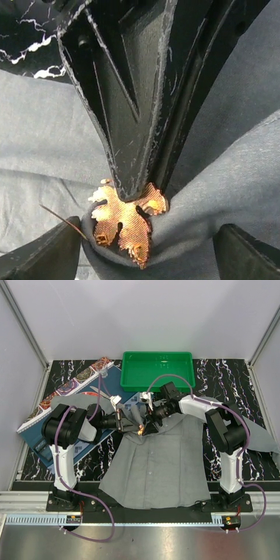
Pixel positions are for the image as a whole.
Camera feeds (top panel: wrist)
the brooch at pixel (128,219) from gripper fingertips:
0.7 inches
